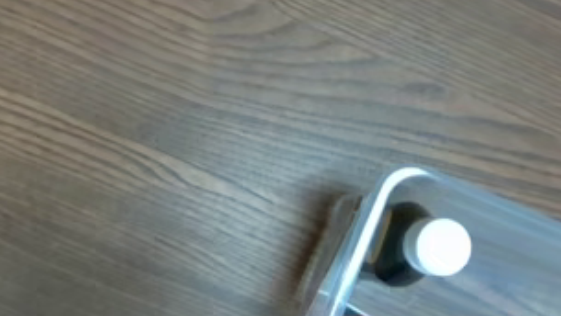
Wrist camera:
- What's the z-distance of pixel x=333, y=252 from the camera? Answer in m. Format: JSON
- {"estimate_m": 0.414}
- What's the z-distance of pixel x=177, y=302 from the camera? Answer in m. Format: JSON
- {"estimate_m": 0.395}
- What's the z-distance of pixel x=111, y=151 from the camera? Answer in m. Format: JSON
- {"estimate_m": 0.395}
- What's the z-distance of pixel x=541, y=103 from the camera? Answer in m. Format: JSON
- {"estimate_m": 0.465}
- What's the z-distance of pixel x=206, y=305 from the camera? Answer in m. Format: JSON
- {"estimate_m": 0.399}
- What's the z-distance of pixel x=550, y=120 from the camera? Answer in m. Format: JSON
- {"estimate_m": 0.466}
